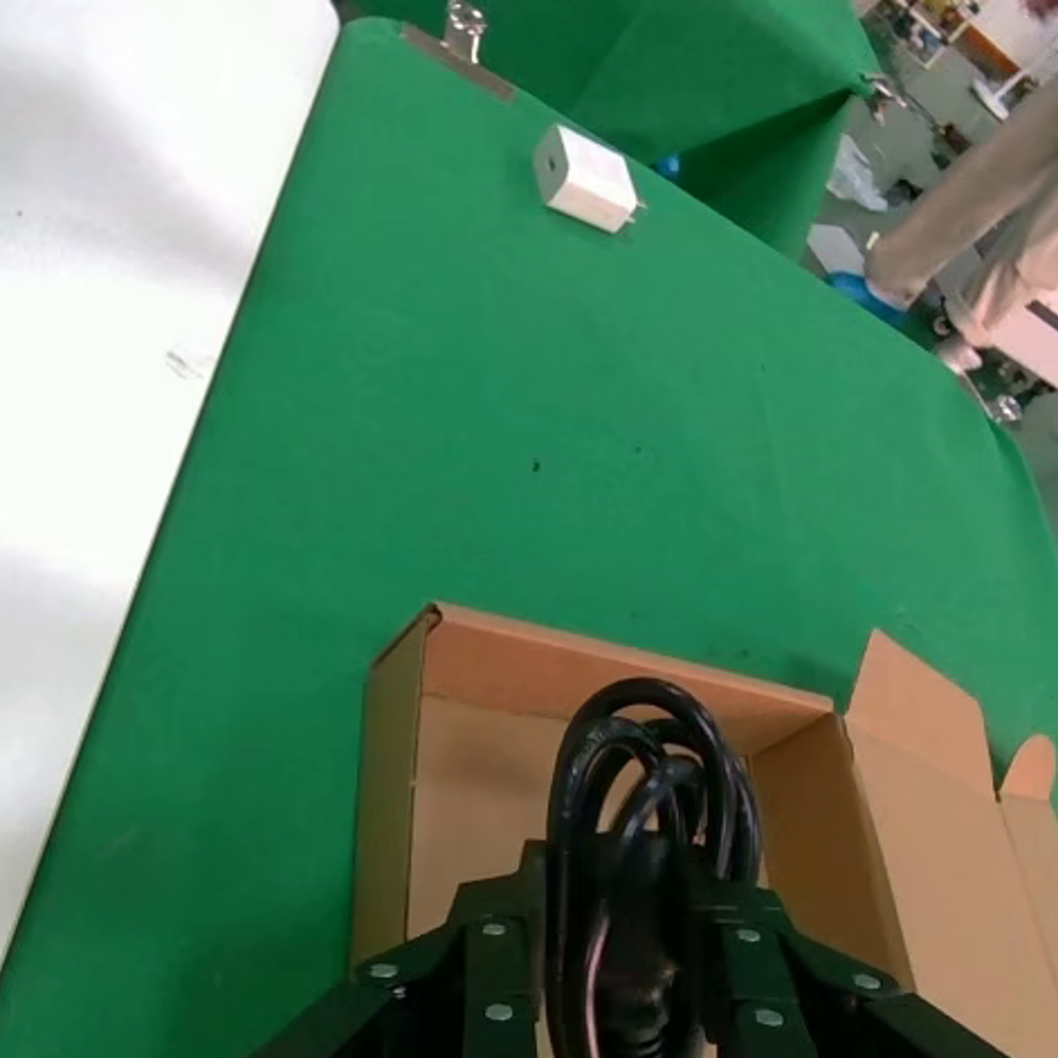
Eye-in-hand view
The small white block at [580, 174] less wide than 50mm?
no
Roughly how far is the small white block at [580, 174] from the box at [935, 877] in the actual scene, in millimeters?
approx. 406mm
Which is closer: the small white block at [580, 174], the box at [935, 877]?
the box
